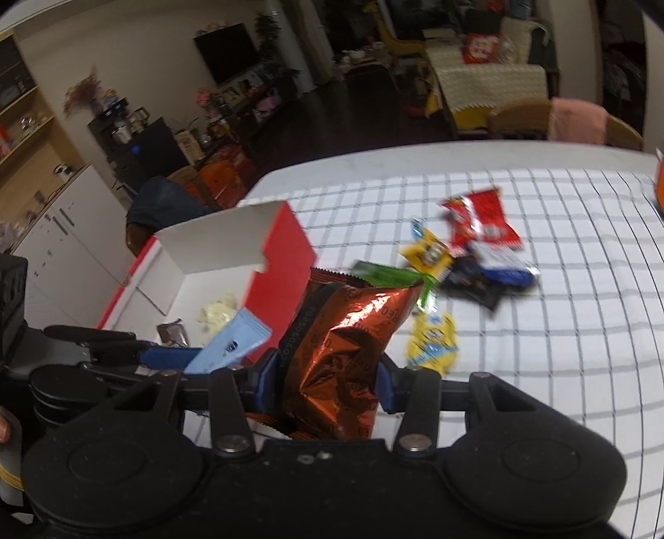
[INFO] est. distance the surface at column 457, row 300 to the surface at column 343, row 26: 4.793 metres
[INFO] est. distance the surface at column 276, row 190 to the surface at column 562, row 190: 0.548 metres
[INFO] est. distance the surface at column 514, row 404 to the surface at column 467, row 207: 0.352 metres
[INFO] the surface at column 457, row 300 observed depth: 0.326 metres
